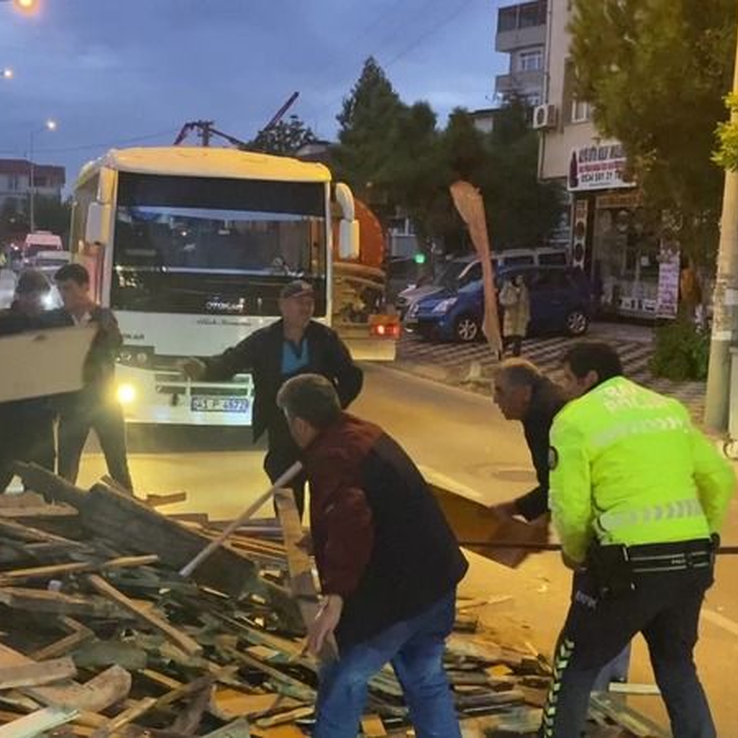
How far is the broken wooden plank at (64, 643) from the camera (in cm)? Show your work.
Edge pixels: (73, 618), (38, 660)
True size ~ 21.7 cm
Size in the image = sqrt((73 - 38)**2 + (660 - 618)**2) = 55 px
Focal length ~ 1150 px
Depth = focal length * true size / size in the image = 1150 * 21.7 / 55 = 453.7 cm
